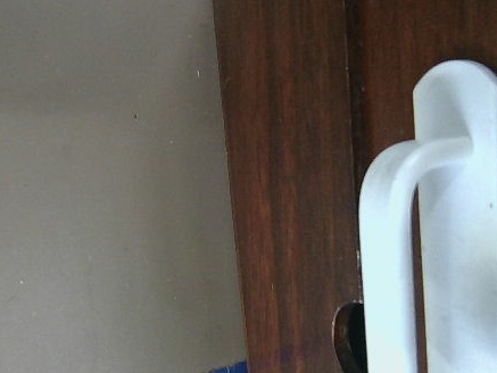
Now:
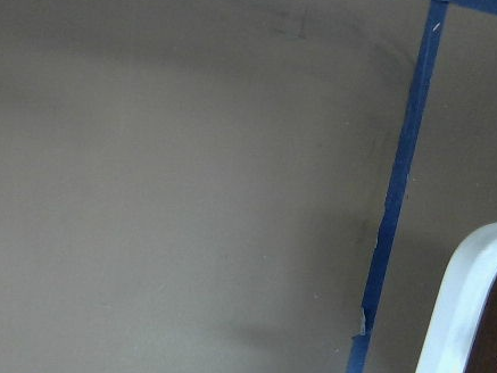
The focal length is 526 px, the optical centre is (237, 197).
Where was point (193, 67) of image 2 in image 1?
out of view
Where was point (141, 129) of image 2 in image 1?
out of view
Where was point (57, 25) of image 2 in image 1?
out of view
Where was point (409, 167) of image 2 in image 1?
out of view
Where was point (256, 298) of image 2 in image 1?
out of view
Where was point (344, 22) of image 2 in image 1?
out of view
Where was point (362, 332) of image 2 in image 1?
out of view
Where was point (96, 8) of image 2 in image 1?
out of view
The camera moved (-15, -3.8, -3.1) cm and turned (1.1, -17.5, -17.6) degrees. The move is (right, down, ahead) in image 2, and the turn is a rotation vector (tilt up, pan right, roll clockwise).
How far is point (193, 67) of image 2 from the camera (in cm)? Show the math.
Match in image 1: out of view, so can't triangulate
Depth: about 26.2 cm
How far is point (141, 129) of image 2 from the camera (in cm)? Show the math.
Match in image 1: out of view, so can't triangulate
Depth: about 26.4 cm
